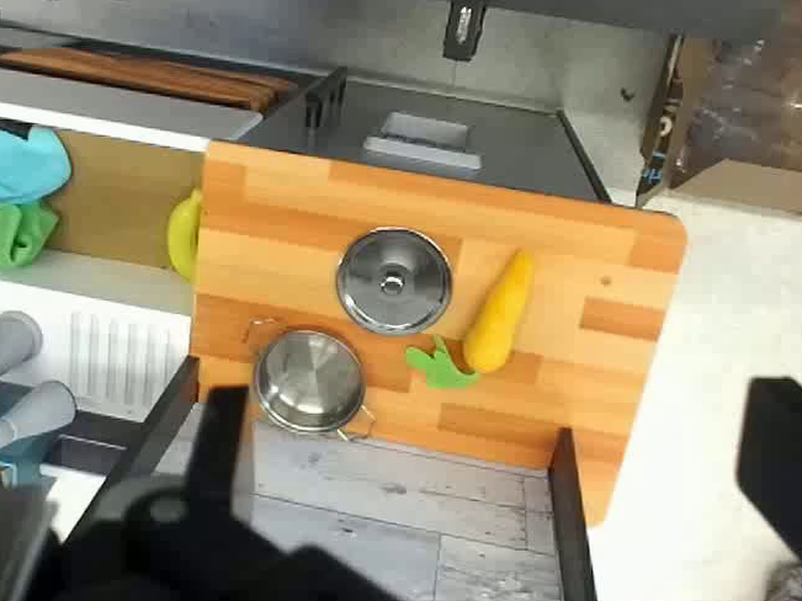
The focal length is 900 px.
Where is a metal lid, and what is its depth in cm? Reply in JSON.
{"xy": [393, 272], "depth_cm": 75.8}
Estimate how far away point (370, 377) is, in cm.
79.7
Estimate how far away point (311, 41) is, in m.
1.250
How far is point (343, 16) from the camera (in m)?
1.231
